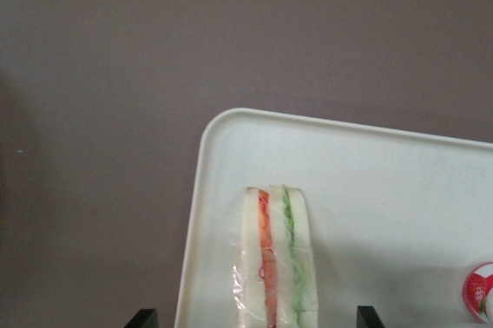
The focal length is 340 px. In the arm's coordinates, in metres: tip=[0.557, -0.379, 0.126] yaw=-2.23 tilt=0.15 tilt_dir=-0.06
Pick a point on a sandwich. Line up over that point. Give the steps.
Sandwich: pixel (278, 288)
Spot straight below the gripper: (269, 263)
Error right in the picture ≈ 0.006 m
Error up in the picture ≈ -0.013 m
Picture right, in the arm's axes = (cos(yaw), sin(yaw)) = (cos(-2.23), sin(-2.23)) = (-0.612, -0.790)
Picture up, in the arm's axes = (-sin(yaw), cos(yaw)) = (0.790, -0.612)
Move = error right × picture right + error up × picture up = 0.006 × (-0.612, -0.790) + (-0.013) × (0.790, -0.612) = (-0.014, 0.003) m
New position = tip + move = (0.557, -0.379) + (-0.014, 0.003) = (0.543, -0.376) m
Distance to move = √((-0.014)² + 0.003²) = 0.014 m
Lined up before the move (within 0.02 m)? 0.014 < 0.02, so yes
